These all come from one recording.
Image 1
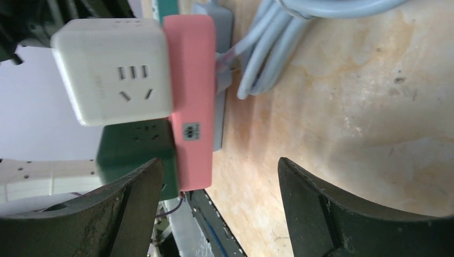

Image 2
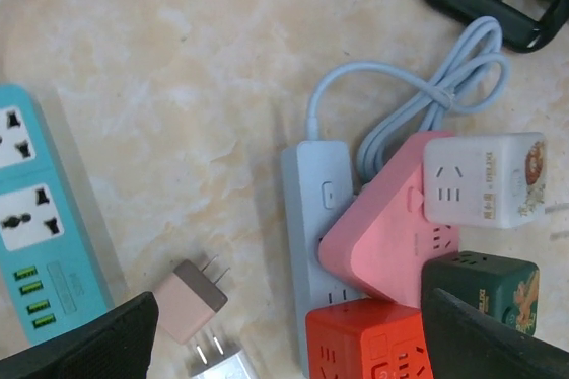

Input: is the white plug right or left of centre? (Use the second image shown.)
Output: right
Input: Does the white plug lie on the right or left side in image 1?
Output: left
